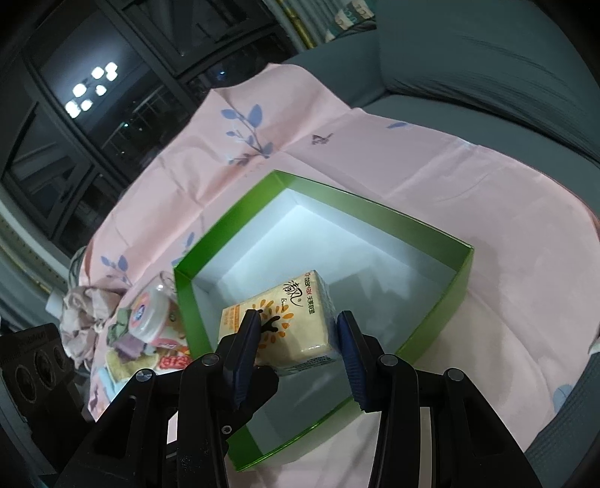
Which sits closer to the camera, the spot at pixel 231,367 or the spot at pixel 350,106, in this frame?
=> the spot at pixel 231,367
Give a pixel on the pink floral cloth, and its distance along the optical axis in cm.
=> 468,180, 23.1 cm
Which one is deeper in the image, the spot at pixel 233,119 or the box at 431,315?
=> the spot at pixel 233,119
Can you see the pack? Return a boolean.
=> true
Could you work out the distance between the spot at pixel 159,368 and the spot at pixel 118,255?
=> approx. 51.6 cm
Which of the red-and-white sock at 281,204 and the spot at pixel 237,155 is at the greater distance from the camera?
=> I don't see the red-and-white sock anywhere in the frame.
